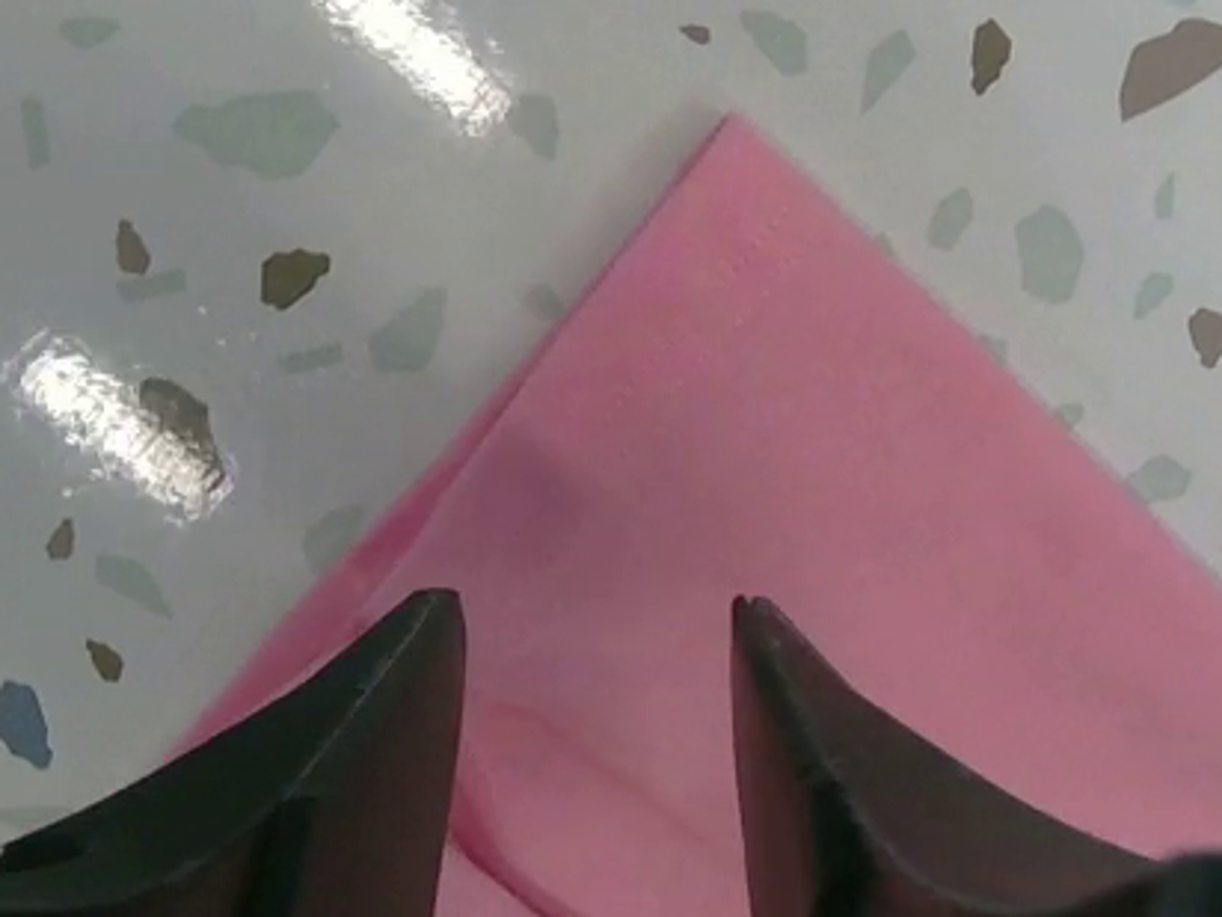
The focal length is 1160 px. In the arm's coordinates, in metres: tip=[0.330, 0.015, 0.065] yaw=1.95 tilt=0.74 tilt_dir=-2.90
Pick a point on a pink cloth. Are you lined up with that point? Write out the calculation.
Pink cloth: at (760, 419)
Spot straight below the gripper: (567, 534)
Offset right in the picture ≈ 0.034 m
Offset up in the picture ≈ 0.020 m
Picture right, in the arm's axes = (cos(yaw), sin(yaw)) = (cos(1.95), sin(1.95)) = (-0.370, 0.929)
Picture up, in the arm's axes = (-sin(yaw), cos(yaw)) = (-0.929, -0.370)
Move = offset right × picture right + offset up × picture up = 0.034 × (-0.370, 0.929) + 0.020 × (-0.929, -0.370) = (-0.031, 0.024) m
Target = tip + move = (0.330, 0.015) + (-0.031, 0.024) = (0.299, 0.039) m
Length of the move = √((-0.031)² + 0.024²) = 0.039 m
Lined up (within 0.02 m)? 0.039 ≥ 0.02, so no
